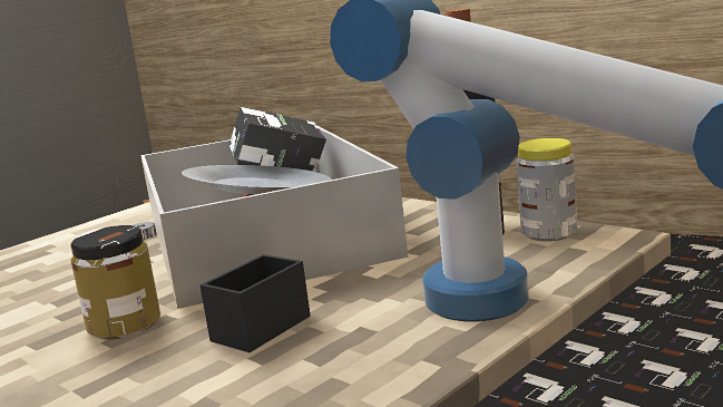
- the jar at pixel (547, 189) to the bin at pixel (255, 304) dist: 41.1 cm.
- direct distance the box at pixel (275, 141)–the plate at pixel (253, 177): 7.3 cm.
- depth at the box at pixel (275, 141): 120.4 cm.
